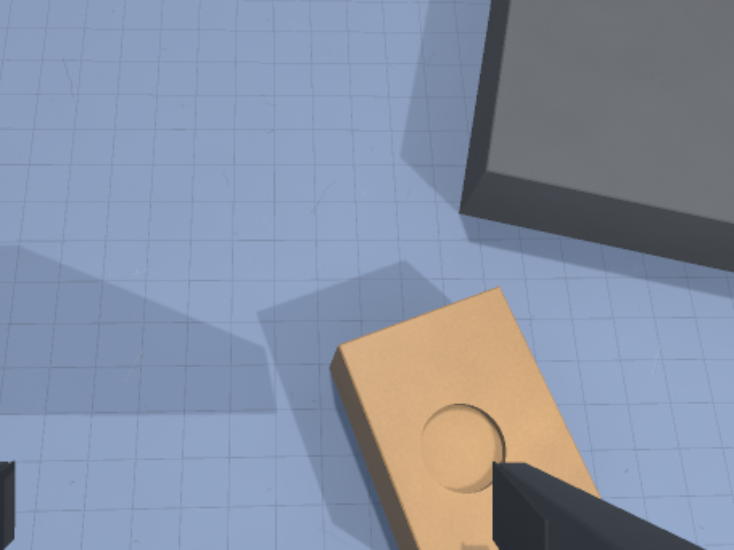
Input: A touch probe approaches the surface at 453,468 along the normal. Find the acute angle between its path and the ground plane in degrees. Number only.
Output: 90
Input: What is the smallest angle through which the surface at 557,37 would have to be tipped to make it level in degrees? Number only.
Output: 0
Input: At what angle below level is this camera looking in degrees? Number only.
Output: 71
